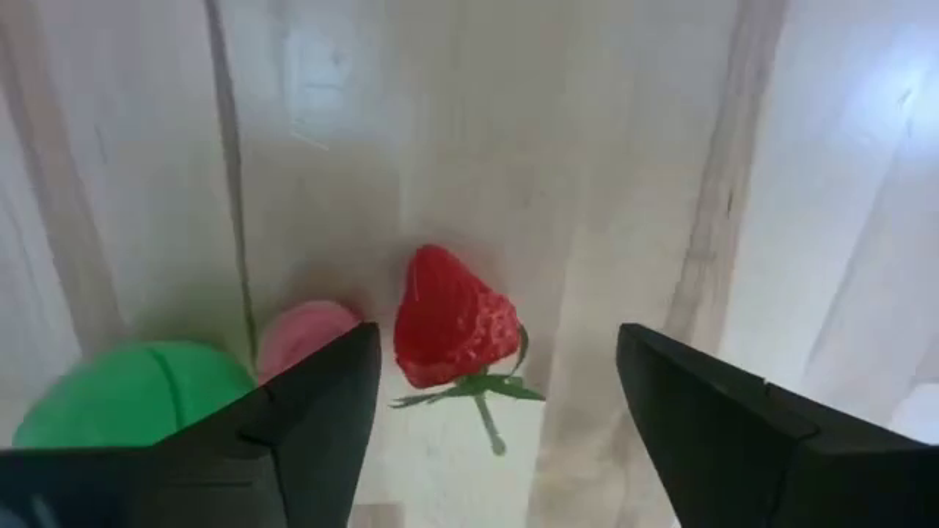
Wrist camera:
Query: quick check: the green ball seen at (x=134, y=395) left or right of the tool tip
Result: left
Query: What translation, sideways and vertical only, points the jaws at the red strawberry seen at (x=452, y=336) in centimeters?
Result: left by 1.4, then up by 0.5
